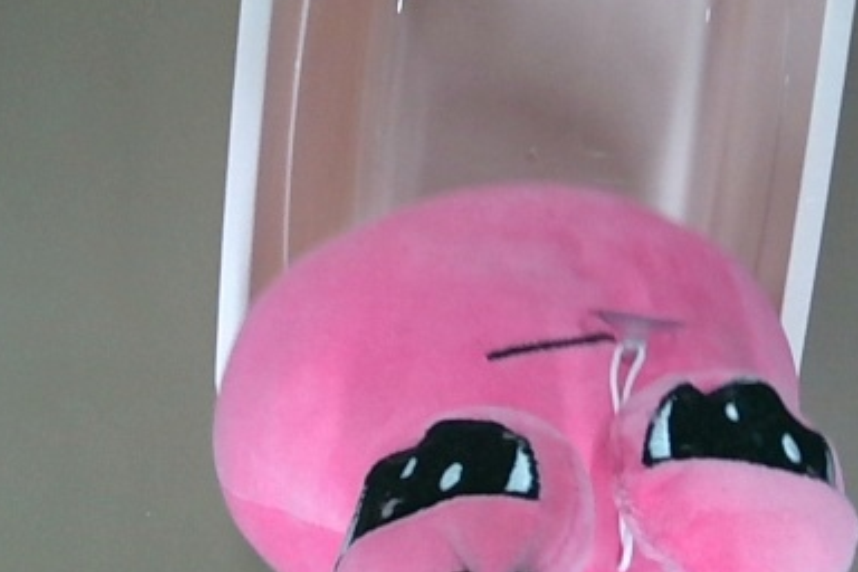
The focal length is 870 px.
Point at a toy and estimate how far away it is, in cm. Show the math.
Location: (501, 383)
Endpoints: (242, 530), (786, 346)
Span in pixels = sqrt((786 - 242)^2 + (530 - 346)^2) = 574 px
Actual span: about 14.3 cm
Distance from the camera = focal length * actual span / span in pixels = 870 * 14.3 / 574 = 21.7 cm
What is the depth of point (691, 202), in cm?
48.6
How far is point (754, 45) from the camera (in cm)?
42.8
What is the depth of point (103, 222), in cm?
47.7
